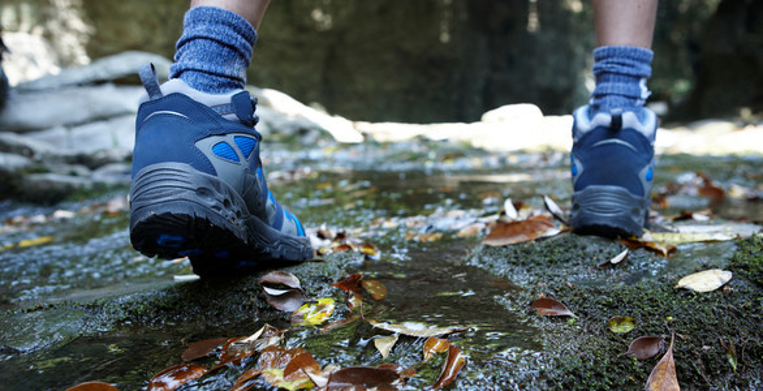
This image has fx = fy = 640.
please estimate depth for the brown leaf @ (520, 231)
[centimeters] Use a full sentence.
Answer: The depth of the brown leaf @ (520, 231) is 71.0 cm.
Where along the depth axis is the rubber outsole @ (203, 223), counting from the camera (centimeters)? Use a full sentence.
Answer: Measured from the camera, the rubber outsole @ (203, 223) is 49.4 cm away.
Compare the blue sock @ (214, 50) with the fallen leaf @ (417, 329): which one is closer to the camera? Use a full sentence.
Answer: In the comparison between the blue sock @ (214, 50) and the fallen leaf @ (417, 329), the closer to the camera is the fallen leaf.
How far away from the viewer does point (190, 108) sit (centimeters)? Use a full sentence.
Answer: The depth of point (190, 108) is 54.5 cm.
